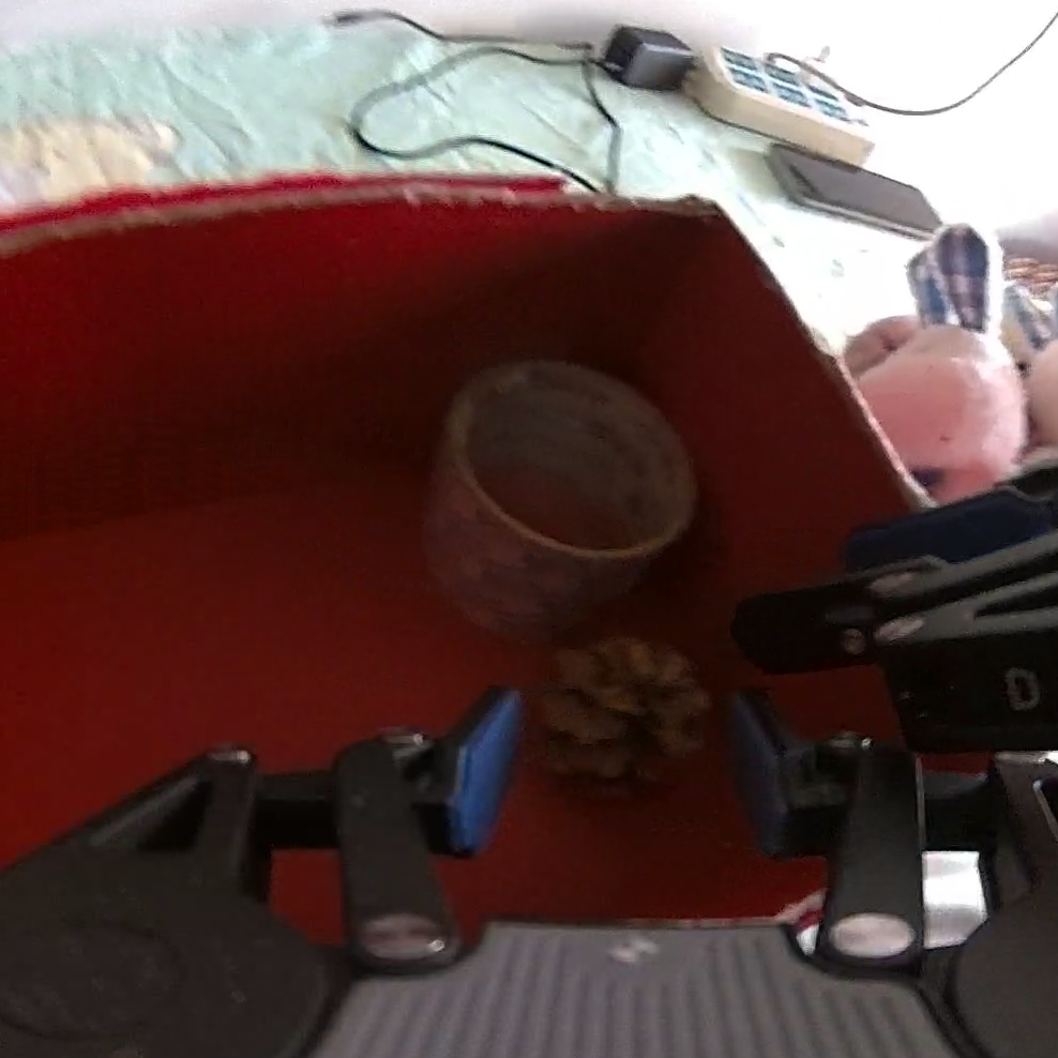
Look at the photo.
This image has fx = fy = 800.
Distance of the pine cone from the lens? 235 mm.
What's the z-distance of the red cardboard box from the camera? 187 mm.
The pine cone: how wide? 53 mm.
